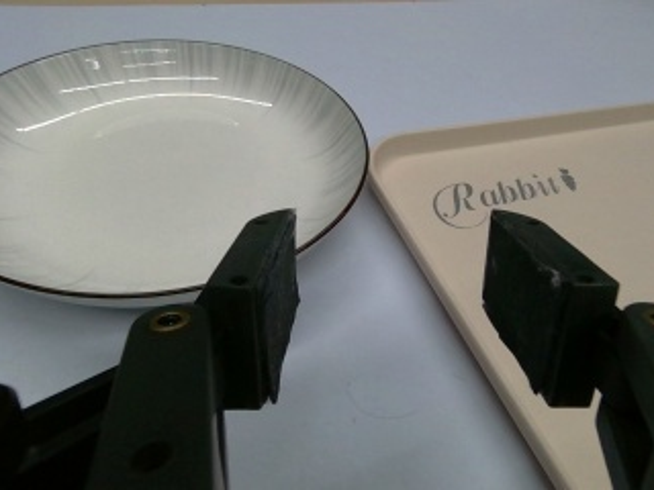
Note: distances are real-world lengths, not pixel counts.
distance the spot at pixel (x=573, y=417) to the spot at pixel (x=103, y=50) ... 283 millimeters
camera proximity the spot at pixel (x=103, y=50) vs the spot at pixel (x=573, y=417) ... the spot at pixel (x=573, y=417)
which farther the spot at pixel (x=426, y=162) or the spot at pixel (x=92, y=182) ... the spot at pixel (x=426, y=162)
